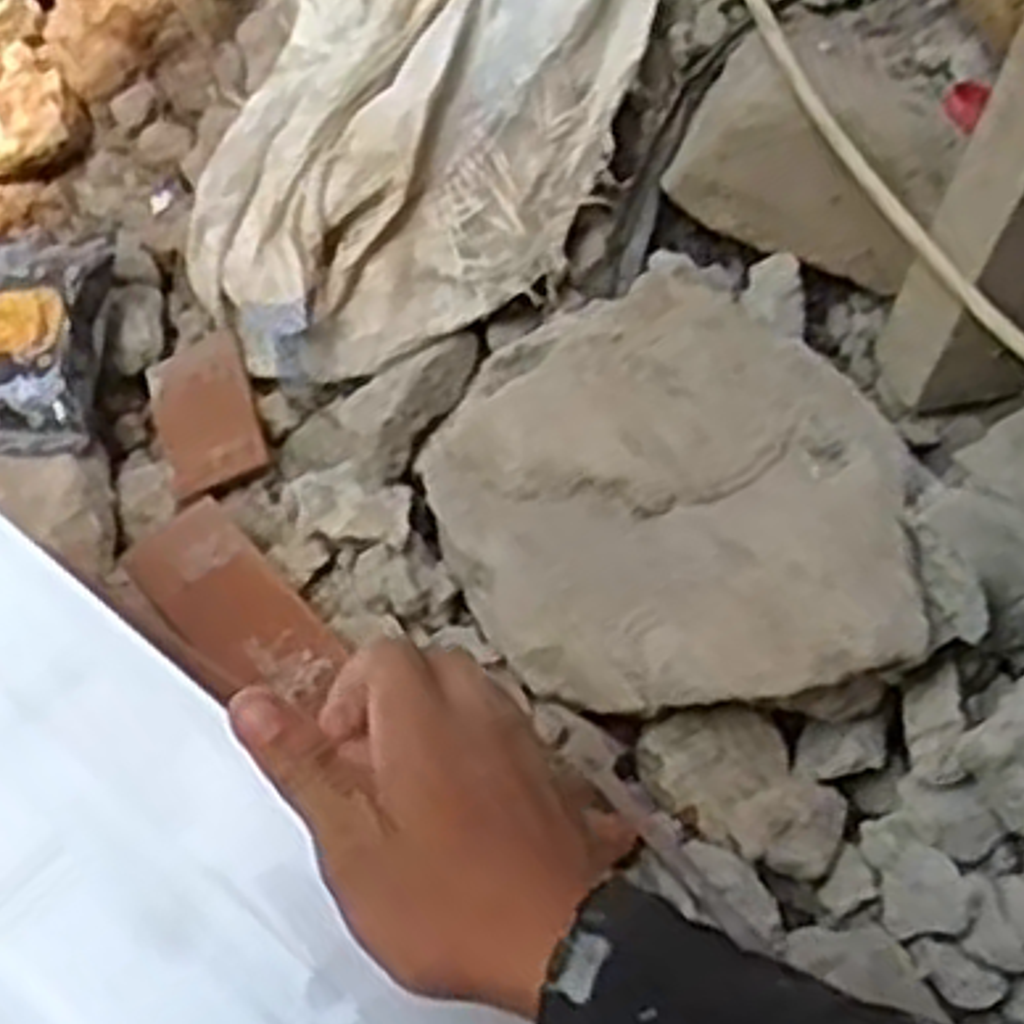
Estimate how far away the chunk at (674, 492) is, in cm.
68.0
